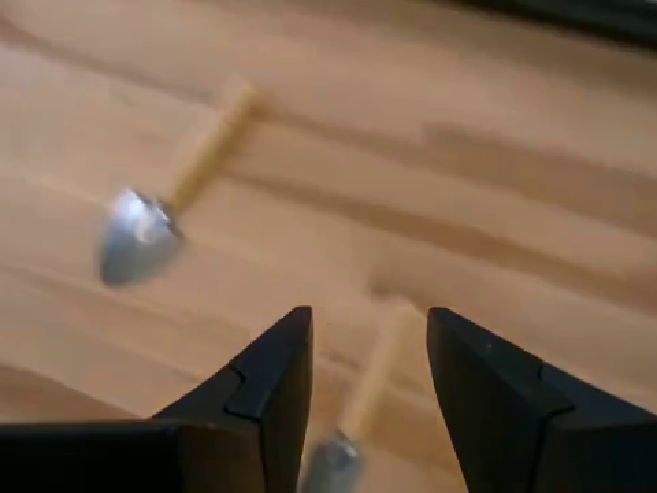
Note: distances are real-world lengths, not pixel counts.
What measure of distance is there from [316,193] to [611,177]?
0.173 metres

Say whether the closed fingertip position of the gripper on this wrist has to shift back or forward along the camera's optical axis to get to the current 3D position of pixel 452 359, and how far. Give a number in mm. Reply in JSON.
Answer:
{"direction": "back", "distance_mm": 20}

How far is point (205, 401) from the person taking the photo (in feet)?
0.205

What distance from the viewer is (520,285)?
26.4 centimetres

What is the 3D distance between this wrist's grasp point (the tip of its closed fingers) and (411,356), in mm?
181

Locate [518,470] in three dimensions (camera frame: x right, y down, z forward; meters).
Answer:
(0.028, 0.034, 0.066)

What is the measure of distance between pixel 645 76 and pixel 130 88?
1.041ft

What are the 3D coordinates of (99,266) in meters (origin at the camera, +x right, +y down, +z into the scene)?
(-0.161, 0.014, 0.313)

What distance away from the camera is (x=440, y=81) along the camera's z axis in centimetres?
26.5

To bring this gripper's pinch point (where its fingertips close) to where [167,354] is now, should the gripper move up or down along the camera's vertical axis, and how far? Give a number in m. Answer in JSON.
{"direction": "down", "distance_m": 0.056}

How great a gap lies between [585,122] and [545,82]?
32 millimetres

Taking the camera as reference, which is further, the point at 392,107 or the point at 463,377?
the point at 392,107

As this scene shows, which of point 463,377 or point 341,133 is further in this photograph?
point 341,133

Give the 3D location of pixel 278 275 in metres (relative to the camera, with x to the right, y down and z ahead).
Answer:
(-0.032, 0.019, 0.291)

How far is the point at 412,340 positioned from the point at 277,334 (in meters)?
0.204

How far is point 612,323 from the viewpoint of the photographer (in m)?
0.256

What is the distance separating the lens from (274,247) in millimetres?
290

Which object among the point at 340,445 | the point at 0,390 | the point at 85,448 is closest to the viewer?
the point at 85,448

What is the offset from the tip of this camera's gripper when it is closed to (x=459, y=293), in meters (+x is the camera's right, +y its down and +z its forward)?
(0.068, 0.010, 0.162)

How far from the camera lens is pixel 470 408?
0.268 ft

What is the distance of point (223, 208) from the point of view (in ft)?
0.966

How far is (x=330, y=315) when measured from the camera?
286 millimetres

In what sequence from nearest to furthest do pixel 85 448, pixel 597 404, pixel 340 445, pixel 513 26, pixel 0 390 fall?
1. pixel 85 448
2. pixel 597 404
3. pixel 513 26
4. pixel 340 445
5. pixel 0 390

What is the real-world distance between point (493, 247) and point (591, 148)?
0.258 ft

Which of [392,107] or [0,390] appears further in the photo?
[0,390]

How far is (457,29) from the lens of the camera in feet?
0.858

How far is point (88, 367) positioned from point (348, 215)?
216 millimetres
